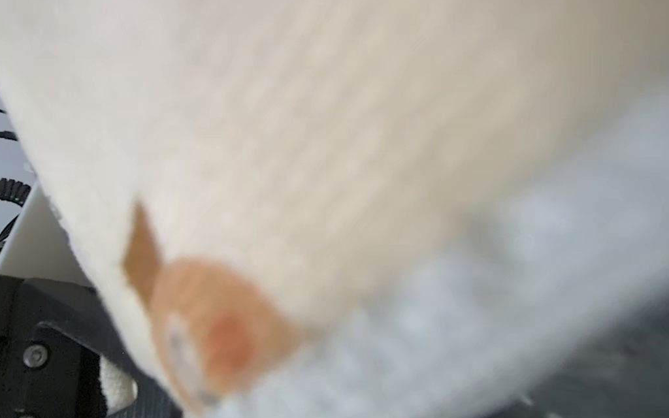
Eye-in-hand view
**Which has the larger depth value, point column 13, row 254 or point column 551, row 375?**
Point column 13, row 254, I'd say.

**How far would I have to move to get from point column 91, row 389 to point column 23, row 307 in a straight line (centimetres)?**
I'd say 3.4 cm.

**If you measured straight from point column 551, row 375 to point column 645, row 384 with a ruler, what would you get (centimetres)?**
Approximately 1.2 cm.

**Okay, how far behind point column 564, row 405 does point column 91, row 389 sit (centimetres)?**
Roughly 5.8 cm farther from the camera.

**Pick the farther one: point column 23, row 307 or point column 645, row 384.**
My answer is point column 23, row 307.

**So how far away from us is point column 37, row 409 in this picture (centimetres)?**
The depth is 12.1 cm.

